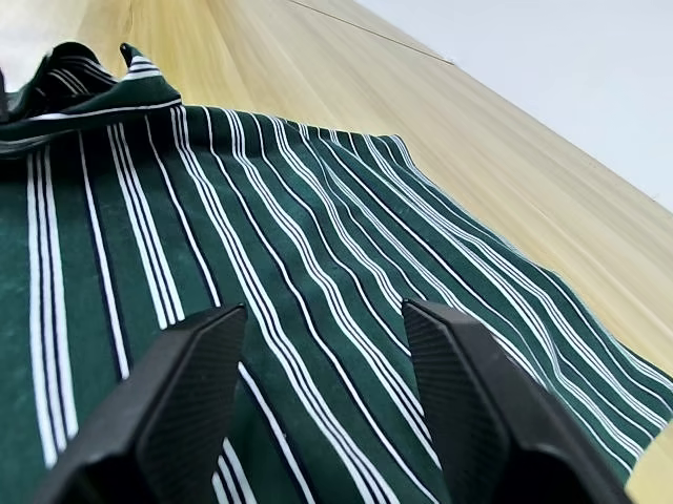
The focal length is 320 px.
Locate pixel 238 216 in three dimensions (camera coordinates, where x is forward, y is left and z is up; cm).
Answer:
(17.5, 5.2, 2.9)

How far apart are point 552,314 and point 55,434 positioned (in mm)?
254

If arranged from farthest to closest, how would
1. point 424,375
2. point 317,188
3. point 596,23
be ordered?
1. point 596,23
2. point 317,188
3. point 424,375

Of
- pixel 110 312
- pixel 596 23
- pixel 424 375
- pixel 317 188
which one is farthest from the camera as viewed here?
pixel 596 23

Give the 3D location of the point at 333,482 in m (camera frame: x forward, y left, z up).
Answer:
(0.108, -0.001, -0.072)

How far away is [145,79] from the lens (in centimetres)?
16.6

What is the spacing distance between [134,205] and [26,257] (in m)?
0.048

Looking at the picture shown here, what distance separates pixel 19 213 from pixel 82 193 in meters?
0.025

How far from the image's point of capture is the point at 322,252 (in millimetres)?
178

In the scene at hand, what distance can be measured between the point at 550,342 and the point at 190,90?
0.313 m

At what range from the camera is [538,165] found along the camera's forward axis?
0.440 meters

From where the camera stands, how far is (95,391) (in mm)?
105

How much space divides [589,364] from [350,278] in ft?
0.516

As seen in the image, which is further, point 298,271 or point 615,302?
point 615,302

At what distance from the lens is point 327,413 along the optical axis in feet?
0.403

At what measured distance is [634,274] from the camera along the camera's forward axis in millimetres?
312

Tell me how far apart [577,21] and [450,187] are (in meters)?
0.528

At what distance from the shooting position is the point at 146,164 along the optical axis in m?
0.174

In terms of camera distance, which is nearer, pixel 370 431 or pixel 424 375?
pixel 424 375

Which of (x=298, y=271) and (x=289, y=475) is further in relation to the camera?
(x=298, y=271)

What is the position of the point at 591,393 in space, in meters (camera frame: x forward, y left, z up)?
(0.182, -0.148, -0.071)

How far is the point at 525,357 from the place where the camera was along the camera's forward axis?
17.8 cm

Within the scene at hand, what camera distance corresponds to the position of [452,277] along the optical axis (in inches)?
8.03
